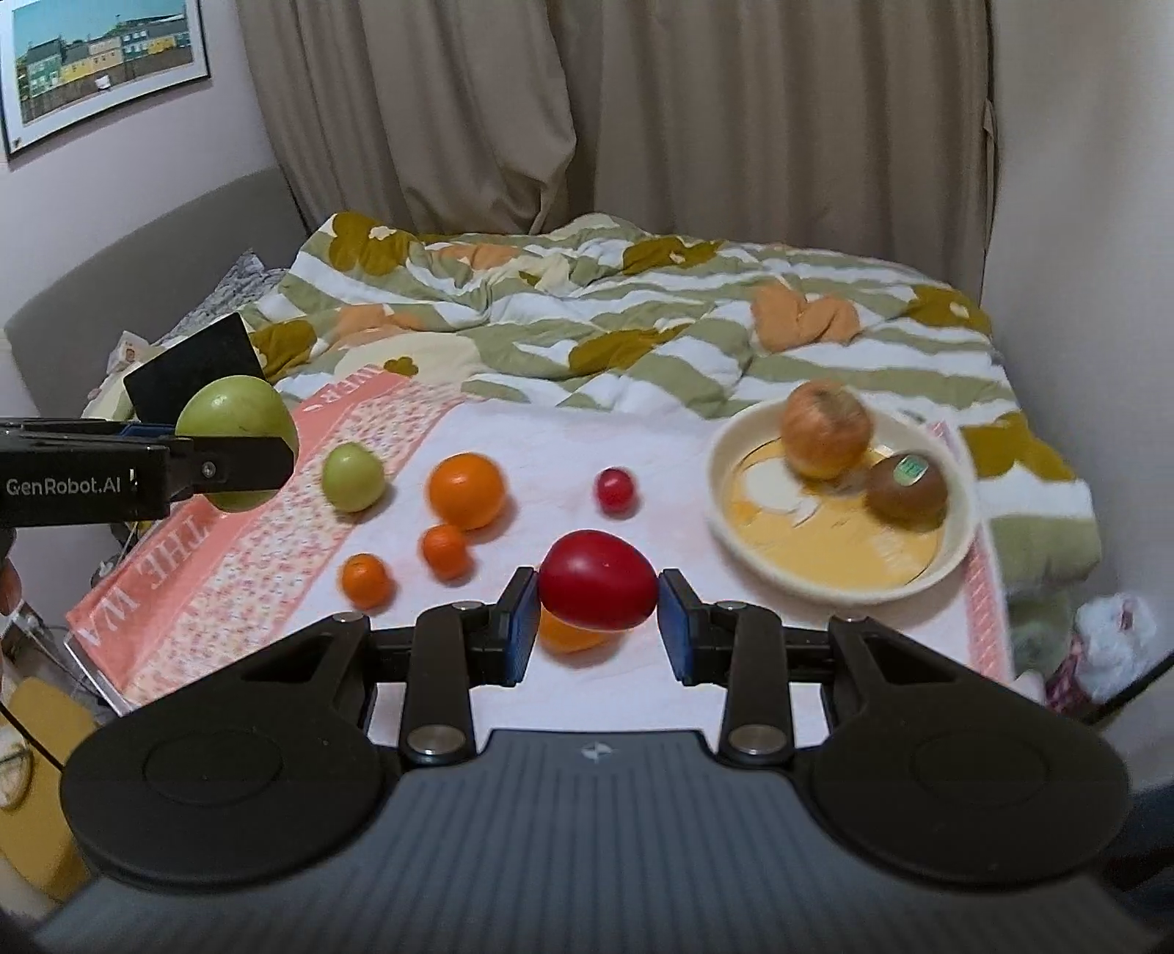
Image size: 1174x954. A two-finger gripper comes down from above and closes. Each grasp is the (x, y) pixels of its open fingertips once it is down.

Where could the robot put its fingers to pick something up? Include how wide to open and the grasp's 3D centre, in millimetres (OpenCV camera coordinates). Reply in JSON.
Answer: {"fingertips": [[316, 508], [396, 466]], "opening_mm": 75, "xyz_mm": [-192, 29, 414]}

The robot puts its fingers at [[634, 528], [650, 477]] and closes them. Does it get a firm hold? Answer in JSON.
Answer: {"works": false, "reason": "slips"}

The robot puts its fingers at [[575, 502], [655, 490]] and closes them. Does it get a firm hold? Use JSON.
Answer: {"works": true}

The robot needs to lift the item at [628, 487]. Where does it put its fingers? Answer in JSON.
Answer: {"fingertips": [[582, 503], [651, 495]]}

